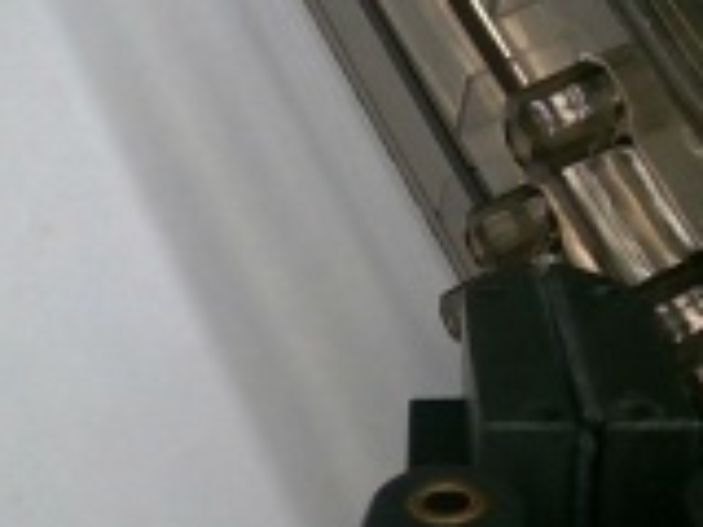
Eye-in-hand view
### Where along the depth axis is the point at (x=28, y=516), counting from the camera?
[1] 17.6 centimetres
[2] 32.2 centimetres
[1] 17.6 centimetres

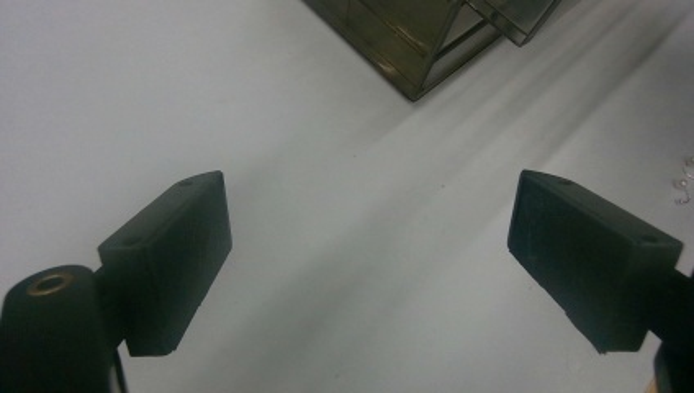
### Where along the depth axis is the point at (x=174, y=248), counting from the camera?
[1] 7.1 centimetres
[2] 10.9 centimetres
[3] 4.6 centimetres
[1] 7.1 centimetres

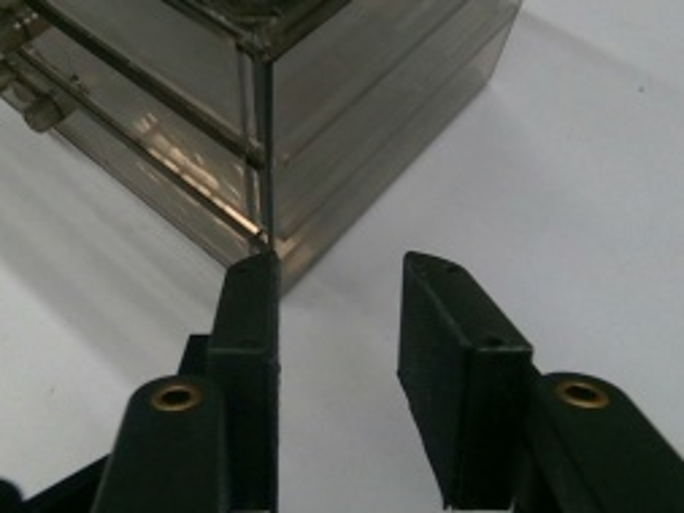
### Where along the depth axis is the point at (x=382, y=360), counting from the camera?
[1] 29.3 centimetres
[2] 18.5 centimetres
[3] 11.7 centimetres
[2] 18.5 centimetres

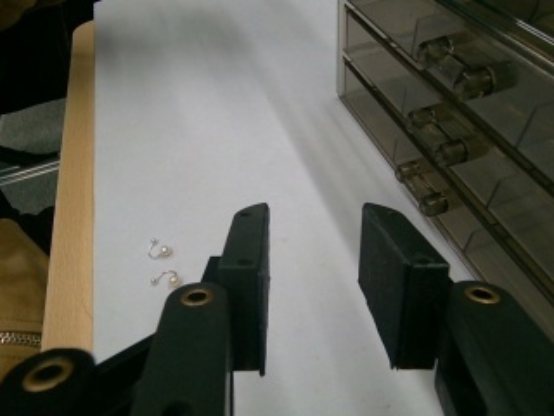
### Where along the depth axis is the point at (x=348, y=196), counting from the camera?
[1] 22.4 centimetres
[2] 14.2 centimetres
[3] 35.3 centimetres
[1] 22.4 centimetres

